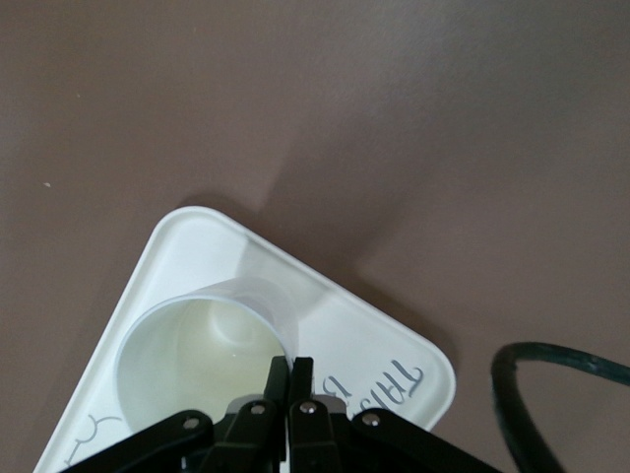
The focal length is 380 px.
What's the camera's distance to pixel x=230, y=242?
about 0.245 m
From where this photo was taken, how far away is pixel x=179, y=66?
about 0.232 m
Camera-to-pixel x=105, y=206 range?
about 0.255 m
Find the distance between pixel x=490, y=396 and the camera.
about 0.250 m
